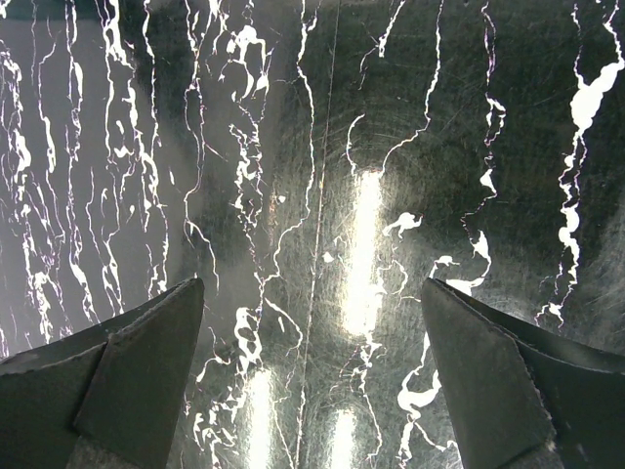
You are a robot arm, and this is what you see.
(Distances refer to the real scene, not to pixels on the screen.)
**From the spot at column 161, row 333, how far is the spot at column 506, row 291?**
I get 0.167 m.

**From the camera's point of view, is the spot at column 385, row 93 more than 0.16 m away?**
yes

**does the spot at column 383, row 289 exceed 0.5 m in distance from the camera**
no

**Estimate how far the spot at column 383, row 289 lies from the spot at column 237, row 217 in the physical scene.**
Close to 0.114 m.

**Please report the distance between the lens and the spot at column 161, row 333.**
That's 0.108 m.

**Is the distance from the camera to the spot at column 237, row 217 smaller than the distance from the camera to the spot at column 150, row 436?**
no

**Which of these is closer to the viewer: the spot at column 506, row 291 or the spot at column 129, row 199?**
It looks like the spot at column 506, row 291 is nearer.

